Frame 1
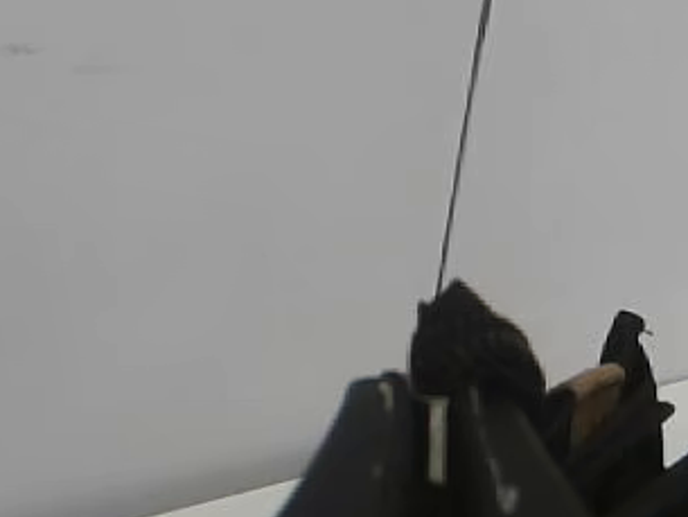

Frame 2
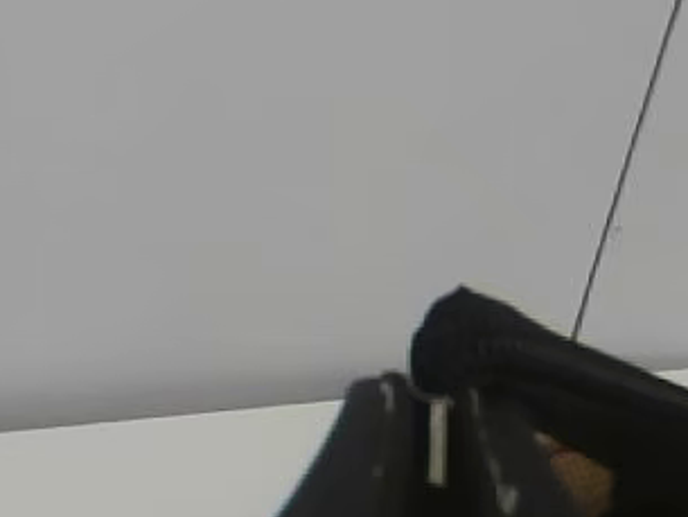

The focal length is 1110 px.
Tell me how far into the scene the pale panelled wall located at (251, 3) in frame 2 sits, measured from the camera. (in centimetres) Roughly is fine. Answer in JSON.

{"estimate_cm": 44}

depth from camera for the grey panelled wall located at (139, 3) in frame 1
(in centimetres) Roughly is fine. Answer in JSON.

{"estimate_cm": 45}

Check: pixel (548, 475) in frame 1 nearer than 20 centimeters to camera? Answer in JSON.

{"estimate": true}

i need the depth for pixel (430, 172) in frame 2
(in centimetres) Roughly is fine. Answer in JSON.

{"estimate_cm": 52}

